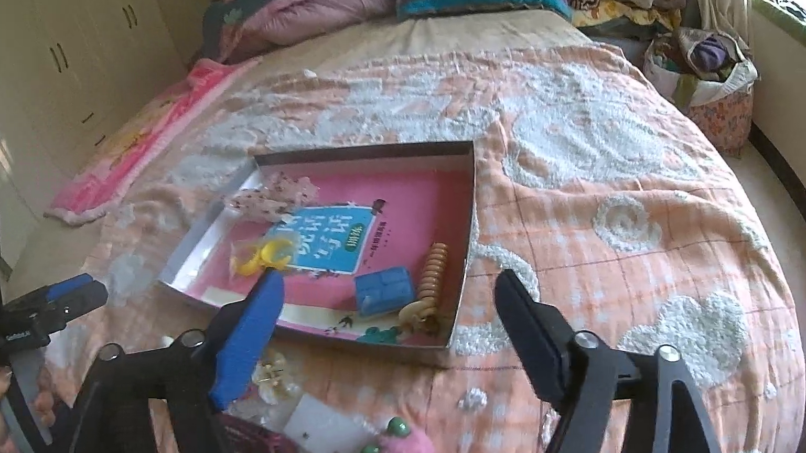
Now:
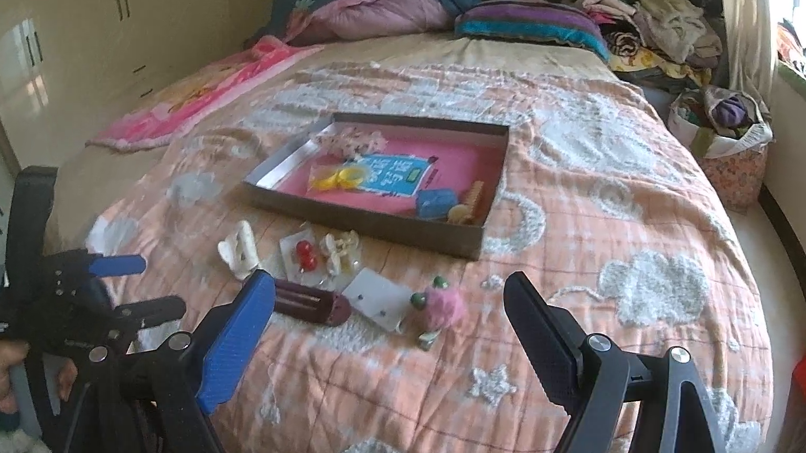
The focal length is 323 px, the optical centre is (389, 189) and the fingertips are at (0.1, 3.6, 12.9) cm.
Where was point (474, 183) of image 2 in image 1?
[434, 246]
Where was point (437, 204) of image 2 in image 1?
[383, 300]
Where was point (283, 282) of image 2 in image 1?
[218, 415]
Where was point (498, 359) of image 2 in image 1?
out of view
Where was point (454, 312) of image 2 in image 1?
out of view
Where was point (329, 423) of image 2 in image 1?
out of view
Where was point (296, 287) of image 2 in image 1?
[232, 420]
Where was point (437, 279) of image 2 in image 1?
[393, 421]
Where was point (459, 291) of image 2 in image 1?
[426, 424]
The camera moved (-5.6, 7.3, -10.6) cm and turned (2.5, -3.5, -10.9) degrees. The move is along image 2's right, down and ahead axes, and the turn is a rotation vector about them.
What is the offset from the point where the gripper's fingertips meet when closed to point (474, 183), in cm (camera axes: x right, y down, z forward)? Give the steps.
Same point in image 1: (434, 246)
Lens distortion: small
With the camera's turn undone = (434, 246) rotated by (-2.5, 3.5, 10.9) degrees = (441, 271)
Shift in y = 271 - 183 = 88 px
Pixels from centre = 271 - 189 = 82 px
Depth = (focal length × move down - pixels from centre × move ahead) / shift = (323 × 7.3 - 82 × (-10.6)) / 88 = (2357.9 - (-869.2)) / 88 = 3227.1 / 88 = 36.7 cm
Right of the camera ≈ 9.9 cm
Down from the camera ≈ -0.8 cm
From the fingertips = (right, down, depth) - fingertips = (9.9, -0.8, 36.7) - (0.1, 3.6, 12.9) = (9.8, -4.4, 23.8) cm
If I closed now, would that point be between the fingertips? no
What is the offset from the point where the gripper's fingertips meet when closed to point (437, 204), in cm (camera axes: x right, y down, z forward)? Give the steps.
Same point in image 1: (383, 300)
Lens distortion: small
With the camera's turn undone = (383, 300) rotated by (-2.5, 3.5, 10.9) degrees = (380, 314)
Shift in y = 314 - 204 = 110 px
Pixels from centre = 314 - 189 = 125 px
Depth = (focal length × move down - pixels from centre × move ahead) / shift = (323 × 7.3 - 125 × (-10.6)) / 110 = (2357.9 - (-1325)) / 110 = 3682.9 / 110 = 33.5 cm
Right of the camera = (x - centre x) × depth / focal length = (437 - 389) × 33.5 / 323 = 5.0 cm
Down from the camera = (y - centre y) × depth / focal length = (204 - 189) × 33.5 / 323 = 1.6 cm
From the fingertips = (right, down, depth) - fingertips = (5.0, 1.6, 33.5) - (0.1, 3.6, 12.9) = (4.9, -2.0, 20.6) cm
If I closed now, would that point be between the fingertips? no
